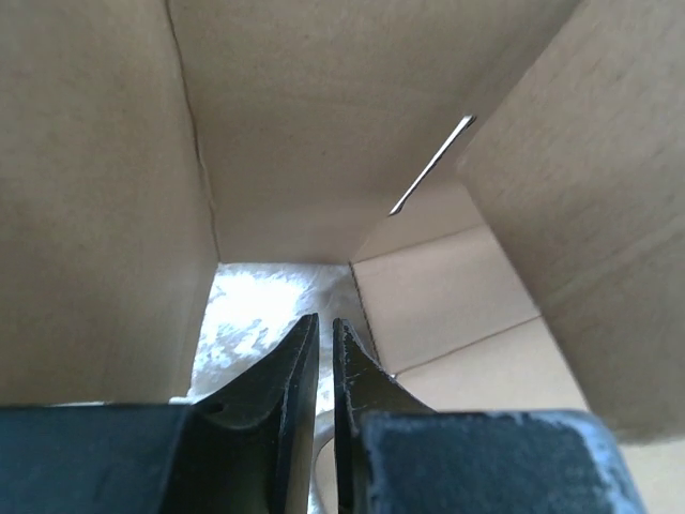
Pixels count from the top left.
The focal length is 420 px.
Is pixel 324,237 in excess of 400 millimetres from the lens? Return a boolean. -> False
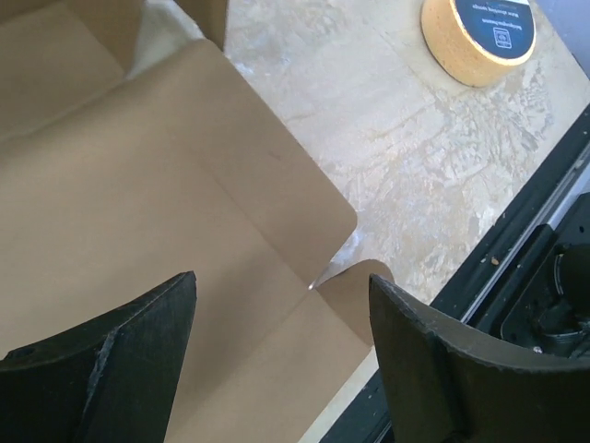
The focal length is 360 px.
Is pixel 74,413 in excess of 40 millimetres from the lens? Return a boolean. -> True
